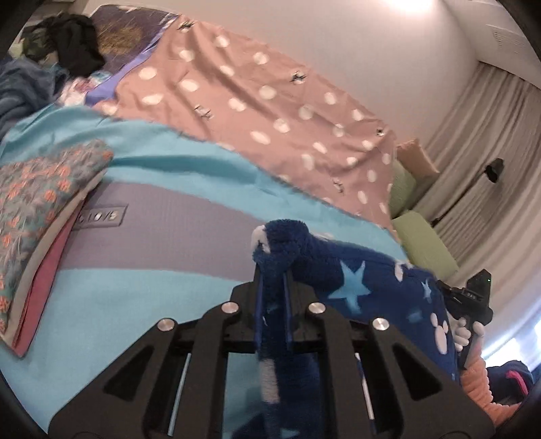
camera to the spot at pixel column 298, row 202 distance pls
A rough figure will do. Reply in plain English.
I'd estimate 24 in.
farther from camera: the spot at pixel column 385, row 153 or the spot at pixel column 215, row 196? Reply in plain English.
the spot at pixel column 385, row 153
Work out how far the spot at pixel column 379, row 180 is from the camera's viewpoint. A rough figure will do. Reply in plain English.
Its depth is about 43 in.
Need the closer of the spot at pixel column 112, row 310 and the spot at pixel column 428, row 97 to the camera. Reply in plain English.
Pretty sure it's the spot at pixel column 112, row 310.
